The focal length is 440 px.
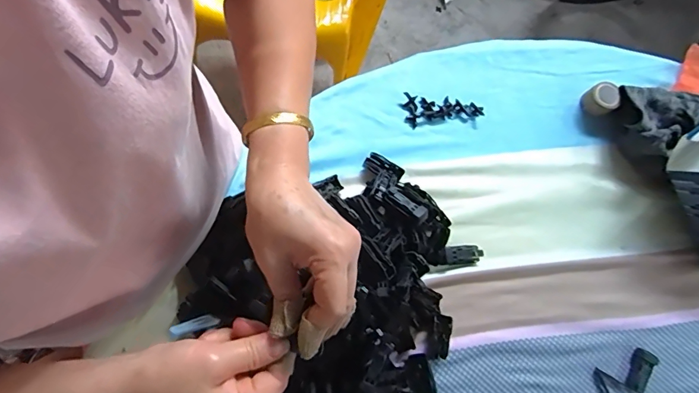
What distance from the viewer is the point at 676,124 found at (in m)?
0.557

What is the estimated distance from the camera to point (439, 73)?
60.0 centimetres

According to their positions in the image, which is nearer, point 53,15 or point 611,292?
point 53,15

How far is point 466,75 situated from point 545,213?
205 mm

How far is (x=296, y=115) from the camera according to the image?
314 millimetres

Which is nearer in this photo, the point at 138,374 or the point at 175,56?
the point at 175,56

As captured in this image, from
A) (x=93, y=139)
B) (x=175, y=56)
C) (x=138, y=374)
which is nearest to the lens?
(x=93, y=139)

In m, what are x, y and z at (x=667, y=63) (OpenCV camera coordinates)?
(0.431, -0.183, 0.659)

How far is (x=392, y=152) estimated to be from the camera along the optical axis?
0.552 meters

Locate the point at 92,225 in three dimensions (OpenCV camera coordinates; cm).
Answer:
(-13.5, 1.5, 21.6)

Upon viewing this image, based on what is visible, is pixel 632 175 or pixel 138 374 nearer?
pixel 138 374

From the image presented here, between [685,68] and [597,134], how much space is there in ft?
0.569

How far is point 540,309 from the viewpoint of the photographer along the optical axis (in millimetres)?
531

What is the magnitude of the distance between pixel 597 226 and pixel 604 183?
0.057 m

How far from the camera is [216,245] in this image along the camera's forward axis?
1.513 feet

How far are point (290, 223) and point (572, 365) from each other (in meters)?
0.419

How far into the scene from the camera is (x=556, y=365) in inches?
20.47

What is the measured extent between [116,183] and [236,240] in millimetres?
239

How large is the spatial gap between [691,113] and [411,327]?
1.397 ft

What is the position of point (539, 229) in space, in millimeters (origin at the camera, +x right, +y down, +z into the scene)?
(223, 39, 551)

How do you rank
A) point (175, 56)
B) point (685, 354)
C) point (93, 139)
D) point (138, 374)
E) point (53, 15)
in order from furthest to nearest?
1. point (685, 354)
2. point (138, 374)
3. point (175, 56)
4. point (93, 139)
5. point (53, 15)

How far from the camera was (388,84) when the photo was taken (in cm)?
57.8

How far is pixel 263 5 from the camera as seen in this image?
31.7 centimetres
